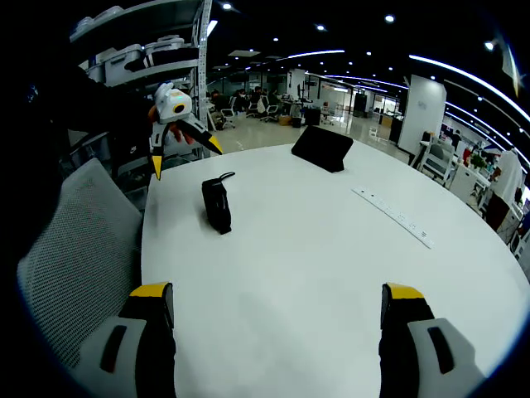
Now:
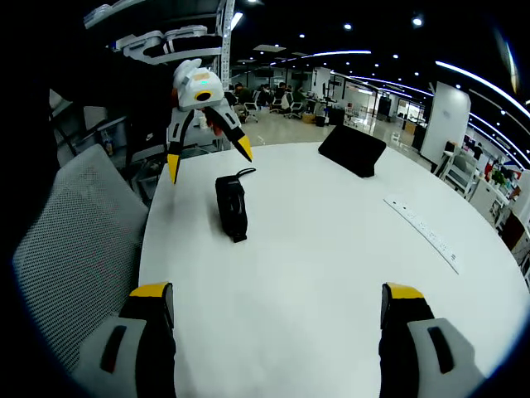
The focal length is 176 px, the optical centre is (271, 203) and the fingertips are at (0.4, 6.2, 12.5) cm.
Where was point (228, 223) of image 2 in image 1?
[215, 219]
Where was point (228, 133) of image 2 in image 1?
[200, 140]
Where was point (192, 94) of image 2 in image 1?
[171, 107]
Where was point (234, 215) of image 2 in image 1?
[220, 211]
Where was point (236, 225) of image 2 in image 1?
[221, 221]
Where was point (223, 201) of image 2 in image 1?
[209, 200]
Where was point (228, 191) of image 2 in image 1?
[212, 191]
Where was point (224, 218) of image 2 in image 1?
[212, 215]
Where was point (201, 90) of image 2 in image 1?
[178, 103]
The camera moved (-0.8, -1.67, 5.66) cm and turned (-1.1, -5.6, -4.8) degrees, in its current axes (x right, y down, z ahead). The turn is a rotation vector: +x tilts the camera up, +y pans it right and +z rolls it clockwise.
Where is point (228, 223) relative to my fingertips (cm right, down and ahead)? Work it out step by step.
Match in image 1: (215, 219)
Lens distortion: small
With the camera's turn undone = (215, 219) rotated by (1.1, 5.6, 4.8) degrees = (233, 211)
Disparity in y = 211 - 223 = -12 px
Pixels from centre = 211 - 203 = 8 px
Depth = (focal length * move down - pixels from centre * move ahead) / disparity = (176 * (-1.67) - 8 * 5.66) / (-12) = (-293.92 - 45.28) / (-12) = -339.2 / (-12) = 28.3 cm
Right of the camera: about -7.2 cm
Down from the camera: about 3.3 cm
From the fingertips = (right, down, depth) - fingertips = (-7.2, 3.3, 28.3) - (0.4, 6.2, 12.5) = (-7.6, -2.9, 15.8) cm
Between the fingers? no
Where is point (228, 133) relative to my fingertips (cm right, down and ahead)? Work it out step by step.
Match in image 1: (200, 140)
Lens distortion: small
With the camera's turn undone = (200, 140) rotated by (1.1, 5.6, 4.8) degrees = (224, 133)
Disparity in x = 224 - 228 = -4 px, too small to triangulate
Depth: about 29.3 cm
Right of the camera: about -7.9 cm
Down from the camera: about -12.5 cm
From the fingertips = (right, down, depth) - fingertips = (-7.9, -12.5, 29.3) - (0.4, 6.2, 12.5) = (-8.3, -18.7, 16.8) cm
Between the fingers? no
